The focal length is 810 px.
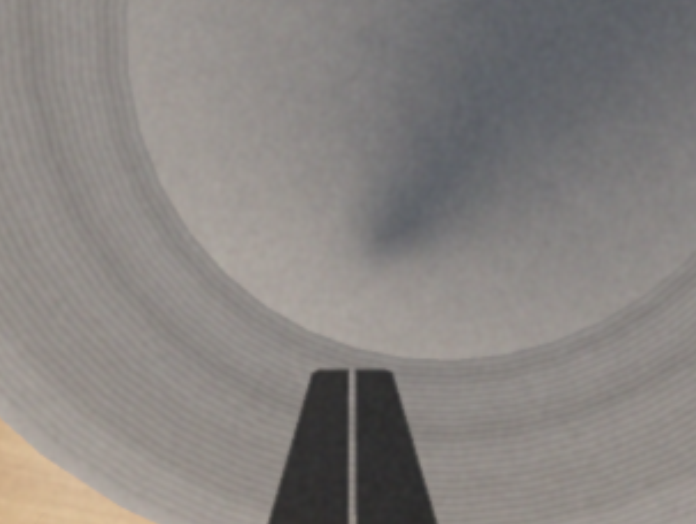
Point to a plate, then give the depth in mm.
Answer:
(444, 81), 127 mm

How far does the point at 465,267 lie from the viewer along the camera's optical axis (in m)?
0.141

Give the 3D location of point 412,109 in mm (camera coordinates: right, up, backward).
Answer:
(10, 24, -129)

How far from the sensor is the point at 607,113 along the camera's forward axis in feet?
0.429

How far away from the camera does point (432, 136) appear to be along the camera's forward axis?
131 mm

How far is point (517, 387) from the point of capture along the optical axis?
0.148m

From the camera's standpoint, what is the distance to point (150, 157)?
13.0 centimetres

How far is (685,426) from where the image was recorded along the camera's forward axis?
0.146 meters

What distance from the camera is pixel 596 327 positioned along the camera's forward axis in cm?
14.7

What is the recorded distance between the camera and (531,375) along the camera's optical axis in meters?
0.148
